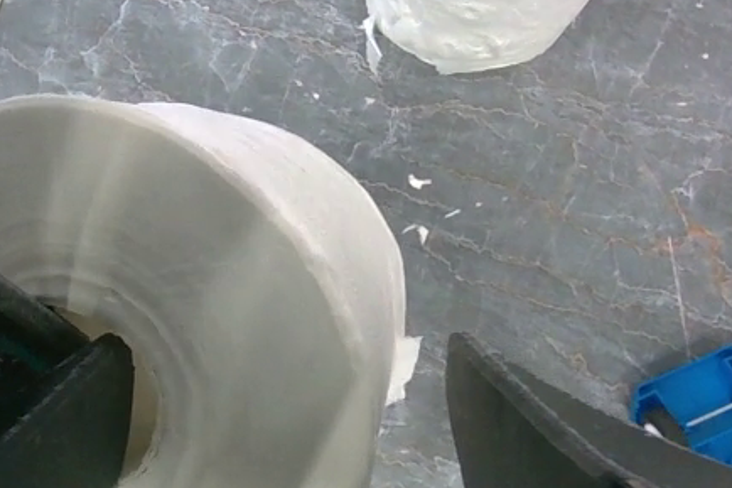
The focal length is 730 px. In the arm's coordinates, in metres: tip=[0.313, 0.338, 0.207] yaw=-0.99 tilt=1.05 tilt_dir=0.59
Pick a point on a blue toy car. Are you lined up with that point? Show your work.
Blue toy car: at (719, 404)
Where the gripper would land if it went straight down: (291, 348)
Error right in the image ~ 0.182 m
Error up in the image ~ -0.016 m
Image right, in the arm's axes = (cos(yaw), sin(yaw)) = (cos(-0.99), sin(-0.99)) = (0.549, -0.836)
Image up, in the arm's axes = (-sin(yaw), cos(yaw)) = (0.836, 0.549)
Move = error right * image right + error up * image up = 0.182 * (0.549, -0.836) + (-0.016) * (0.836, 0.549) = (0.087, -0.161) m
New position = tip + move = (0.313, 0.338) + (0.087, -0.161) = (0.400, 0.177) m
Length of the move = sqrt(0.087**2 + (-0.161)**2) = 0.183 m
Lined up (within 0.02 m)? 0.183 >= 0.02, so no
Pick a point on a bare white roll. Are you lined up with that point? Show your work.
Bare white roll: at (167, 218)
Where the gripper would land if it went straight down: (291, 348)
Error right in the image ~ -0.020 m
Error up in the image ~ 0.021 m
Image right, in the arm's axes = (cos(yaw), sin(yaw)) = (cos(-0.99), sin(-0.99)) = (0.549, -0.836)
Image up, in the arm's axes = (-sin(yaw), cos(yaw)) = (0.836, 0.549)
Move = error right * image right + error up * image up = -0.020 * (0.549, -0.836) + 0.021 * (0.836, 0.549) = (0.007, 0.028) m
New position = tip + move = (0.313, 0.338) + (0.007, 0.028) = (0.320, 0.366) m
Length of the move = sqrt(0.007**2 + 0.028**2) = 0.029 m
Lined up (within 0.02 m)? 0.029 >= 0.02, so no
